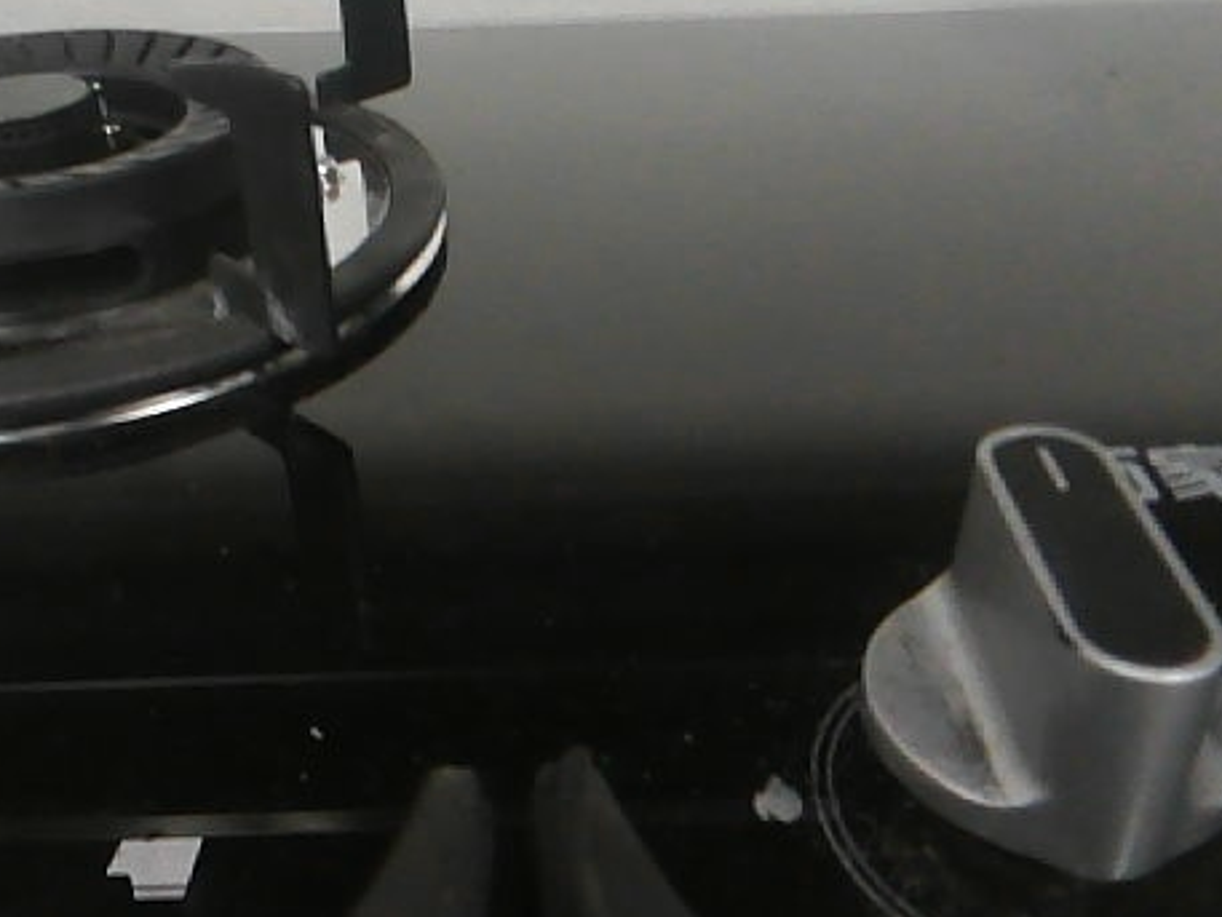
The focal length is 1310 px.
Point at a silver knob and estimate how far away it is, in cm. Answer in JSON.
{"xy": [1052, 701], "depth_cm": 13.8}
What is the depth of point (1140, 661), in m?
0.131
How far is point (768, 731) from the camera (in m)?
0.177
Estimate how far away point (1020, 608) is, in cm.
14.4
